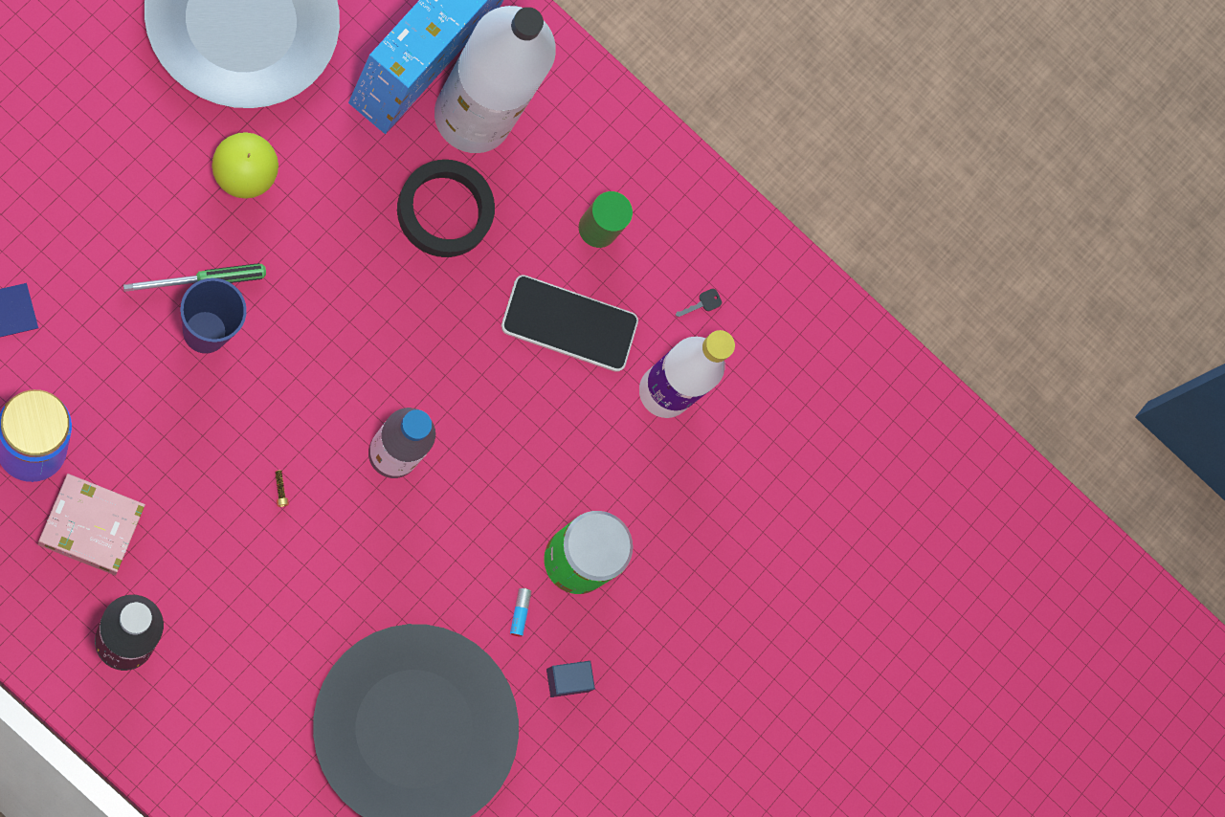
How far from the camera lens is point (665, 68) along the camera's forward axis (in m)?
3.92

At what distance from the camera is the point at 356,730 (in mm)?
2904

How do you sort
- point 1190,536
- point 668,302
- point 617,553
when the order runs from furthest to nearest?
point 1190,536
point 668,302
point 617,553

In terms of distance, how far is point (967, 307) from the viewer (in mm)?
3952

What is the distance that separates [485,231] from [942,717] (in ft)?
2.40

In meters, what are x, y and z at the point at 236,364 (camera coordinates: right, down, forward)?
(-0.399, -0.046, 2.958)

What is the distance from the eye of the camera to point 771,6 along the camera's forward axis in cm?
397.8

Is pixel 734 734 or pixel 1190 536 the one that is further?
pixel 1190 536

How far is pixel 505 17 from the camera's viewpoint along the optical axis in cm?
281.4

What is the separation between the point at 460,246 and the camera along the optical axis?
3.02m

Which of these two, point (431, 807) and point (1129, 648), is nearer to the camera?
point (431, 807)

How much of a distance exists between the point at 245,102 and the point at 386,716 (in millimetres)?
676

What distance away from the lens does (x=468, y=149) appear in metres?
3.06

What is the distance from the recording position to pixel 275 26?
303.9cm

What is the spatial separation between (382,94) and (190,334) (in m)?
0.33

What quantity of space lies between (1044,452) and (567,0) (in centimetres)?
92.6

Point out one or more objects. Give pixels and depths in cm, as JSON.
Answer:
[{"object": "block", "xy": [570, 678], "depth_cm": 293.6}, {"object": "jar", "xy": [33, 435], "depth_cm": 275.3}]

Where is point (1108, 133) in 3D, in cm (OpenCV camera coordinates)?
(72.4, -40.1, 405.8)
